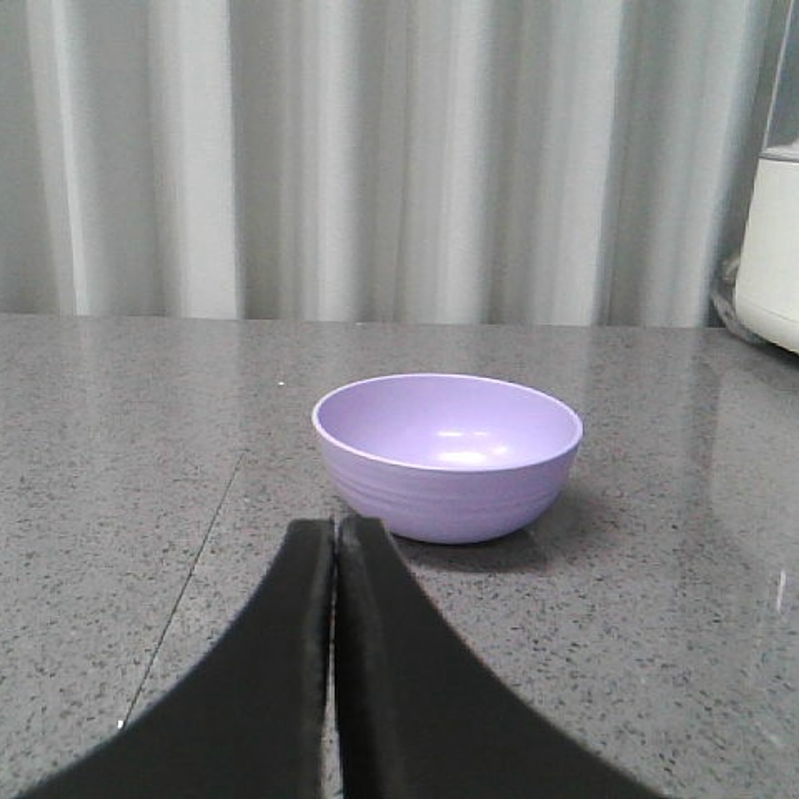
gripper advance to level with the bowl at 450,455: 31 cm.
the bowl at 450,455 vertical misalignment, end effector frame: 14 cm down.
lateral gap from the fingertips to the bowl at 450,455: 6 cm to the right.
